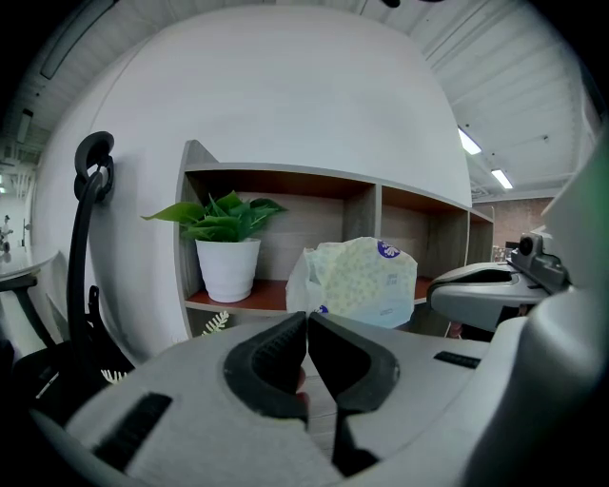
### Would the surface at x=234, y=276 be more than 14 cm from the camera in this shot?
yep

### please estimate depth for the surface at x=364, y=313
In centimetres, please. Digits only.
12.3

### Tell me how far into the scene the surface at x=178, y=271 sits, measured from the camera. In centimetres, please. Digits only.
17.5

### Guess how far the surface at x=417, y=241 is from the lens. In centimetres, please. Digits only.
37.2

### farther from camera: the surface at x=398, y=306 or the surface at x=431, y=221?
surface at x=431, y=221

### Give me the range from the camera to the surface at x=239, y=213. In centimetres, please. Digits only.
19.9

### Find the real distance, not the image one, between the surface at x=364, y=313 and the surface at x=239, y=213. In centimetres, please. Digits only.
20.5

### What's the 3D distance the surface at x=178, y=271 to the surface at x=431, y=221, in centimetres? Digits only.
63.1

